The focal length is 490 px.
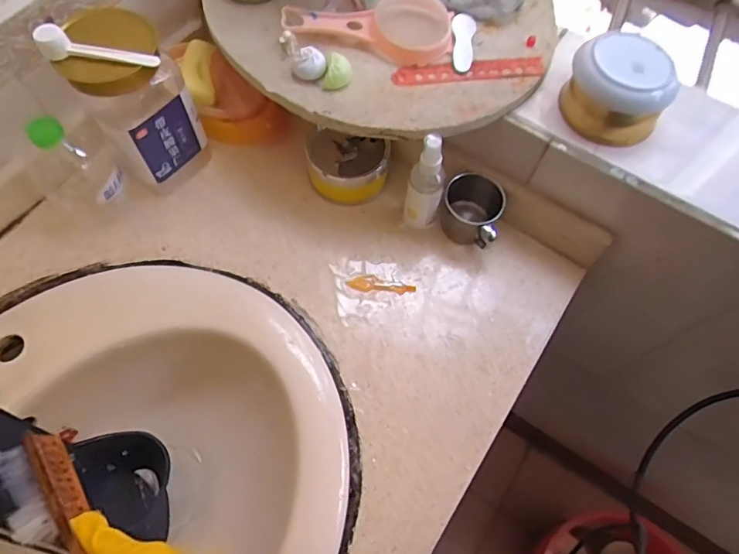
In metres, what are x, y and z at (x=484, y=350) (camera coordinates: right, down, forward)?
(0.126, 0.081, 0.539)

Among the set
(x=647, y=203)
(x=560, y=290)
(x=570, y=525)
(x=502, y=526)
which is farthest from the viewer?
(x=502, y=526)

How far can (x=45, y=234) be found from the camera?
57.6 centimetres

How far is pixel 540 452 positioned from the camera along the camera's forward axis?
4.215 feet

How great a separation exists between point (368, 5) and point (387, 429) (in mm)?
449

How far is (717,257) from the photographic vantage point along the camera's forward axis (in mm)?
515

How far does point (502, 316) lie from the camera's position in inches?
21.78

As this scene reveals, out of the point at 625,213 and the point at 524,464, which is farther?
the point at 524,464

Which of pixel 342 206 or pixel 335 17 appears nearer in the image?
pixel 335 17

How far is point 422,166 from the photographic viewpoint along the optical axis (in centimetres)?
50.0

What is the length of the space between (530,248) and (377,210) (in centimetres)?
19.2

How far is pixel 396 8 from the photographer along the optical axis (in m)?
0.539

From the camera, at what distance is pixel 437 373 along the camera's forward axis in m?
0.527

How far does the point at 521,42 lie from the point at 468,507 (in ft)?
3.716

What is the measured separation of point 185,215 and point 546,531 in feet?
3.850

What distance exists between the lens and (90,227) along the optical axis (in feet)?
1.925

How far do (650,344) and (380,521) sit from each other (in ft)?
1.656

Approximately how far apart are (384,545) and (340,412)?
12.6 cm

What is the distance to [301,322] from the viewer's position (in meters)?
0.538

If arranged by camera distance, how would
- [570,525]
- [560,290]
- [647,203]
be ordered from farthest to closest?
[570,525] → [560,290] → [647,203]

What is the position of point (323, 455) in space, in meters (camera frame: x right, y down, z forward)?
(-0.045, 0.174, 0.481)

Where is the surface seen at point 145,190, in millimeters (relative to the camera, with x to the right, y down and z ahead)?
(-275, -106, 606)

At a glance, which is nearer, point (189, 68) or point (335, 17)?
point (335, 17)
